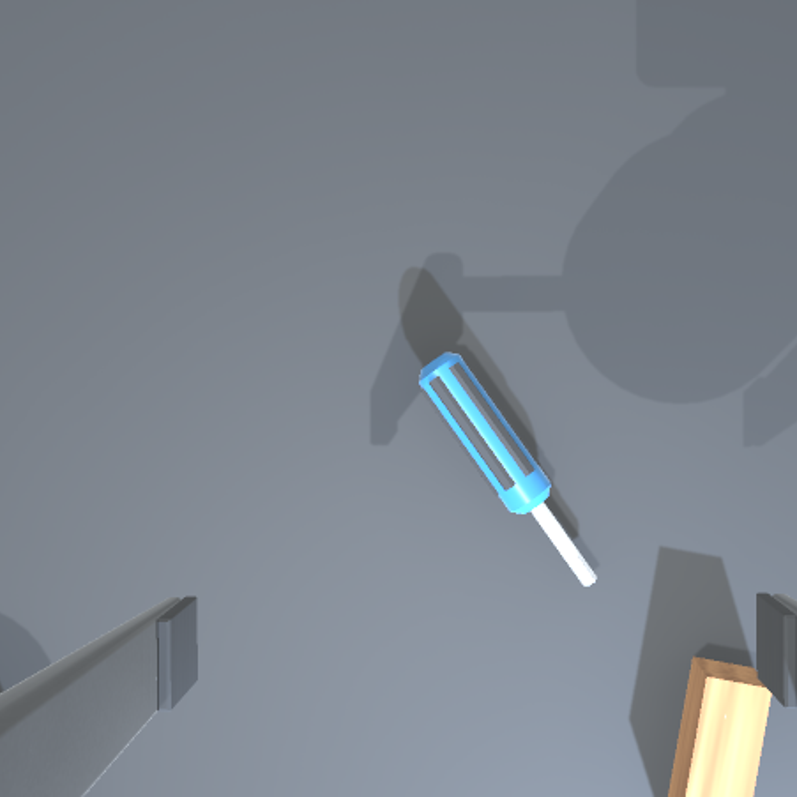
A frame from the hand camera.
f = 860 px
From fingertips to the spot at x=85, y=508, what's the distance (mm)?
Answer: ~184 millimetres
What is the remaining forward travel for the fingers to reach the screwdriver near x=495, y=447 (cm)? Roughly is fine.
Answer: ~11 centimetres
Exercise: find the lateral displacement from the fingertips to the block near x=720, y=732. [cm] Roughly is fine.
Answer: 8 centimetres to the right
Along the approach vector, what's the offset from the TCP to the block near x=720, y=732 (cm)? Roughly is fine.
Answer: ~10 centimetres
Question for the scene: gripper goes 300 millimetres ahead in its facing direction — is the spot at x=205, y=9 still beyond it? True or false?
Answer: false
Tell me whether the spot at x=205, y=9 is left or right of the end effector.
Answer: left
